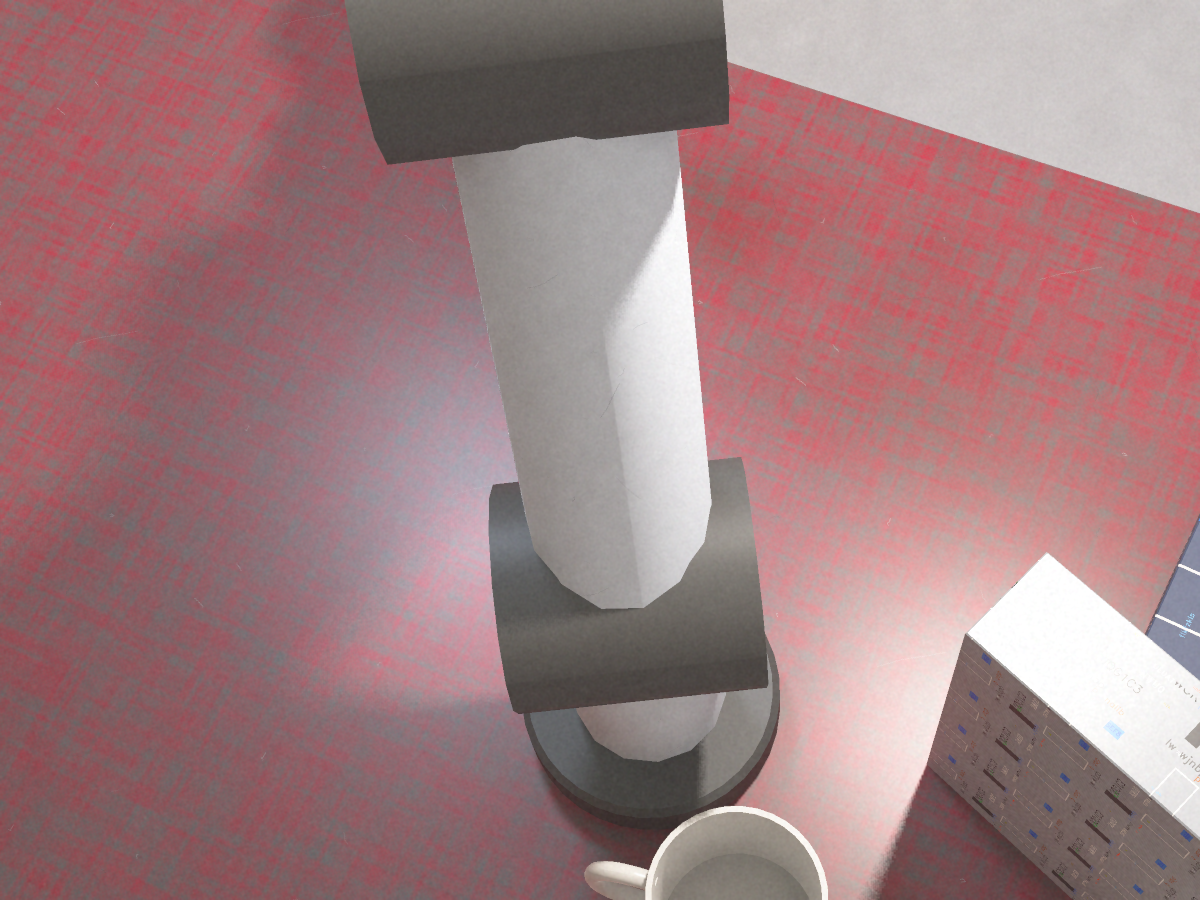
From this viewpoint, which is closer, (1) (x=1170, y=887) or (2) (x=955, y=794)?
(1) (x=1170, y=887)

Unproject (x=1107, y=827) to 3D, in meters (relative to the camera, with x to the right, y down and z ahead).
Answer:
(0.236, 0.175, 0.833)

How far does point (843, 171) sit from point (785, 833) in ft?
1.521

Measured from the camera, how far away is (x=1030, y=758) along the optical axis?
0.850 metres

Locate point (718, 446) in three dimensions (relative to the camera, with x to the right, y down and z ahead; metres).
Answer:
(0.072, -0.002, 1.091)

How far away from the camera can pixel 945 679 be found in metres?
1.017

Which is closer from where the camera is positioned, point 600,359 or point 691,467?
point 600,359

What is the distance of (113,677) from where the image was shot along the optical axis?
106.1 cm

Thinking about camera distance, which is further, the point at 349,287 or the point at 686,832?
the point at 349,287

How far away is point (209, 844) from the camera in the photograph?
1013 millimetres

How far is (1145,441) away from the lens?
3.506 ft

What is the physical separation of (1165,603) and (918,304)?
0.812 ft

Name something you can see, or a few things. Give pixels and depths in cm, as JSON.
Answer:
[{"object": "mug", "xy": [720, 862], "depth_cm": 98.0}]

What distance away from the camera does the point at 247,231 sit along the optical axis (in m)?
1.187

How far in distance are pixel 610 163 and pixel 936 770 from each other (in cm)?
49.1

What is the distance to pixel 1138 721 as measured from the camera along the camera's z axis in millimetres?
776

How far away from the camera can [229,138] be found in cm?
122.1

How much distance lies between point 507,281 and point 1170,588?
0.494 meters
